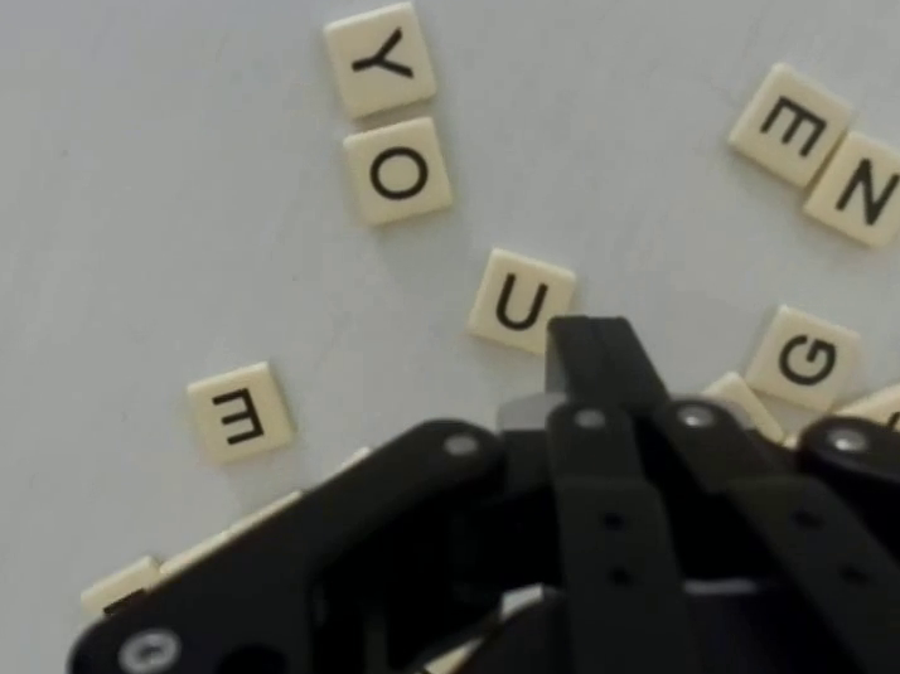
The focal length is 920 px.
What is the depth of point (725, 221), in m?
0.19
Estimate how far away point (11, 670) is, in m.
0.21
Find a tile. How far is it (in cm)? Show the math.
Pixel: (376, 38)
Opposite edges: (366, 13), (393, 108)
Apparent size = sqrt((393 - 366)**2 + (108 - 13)**2) = 99 px
Real size ~ 1.9 cm
Distance from the camera = focal length * real size / apparent size = 920 * 1.9 / 99 = 17.7 cm
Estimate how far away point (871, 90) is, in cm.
18.5
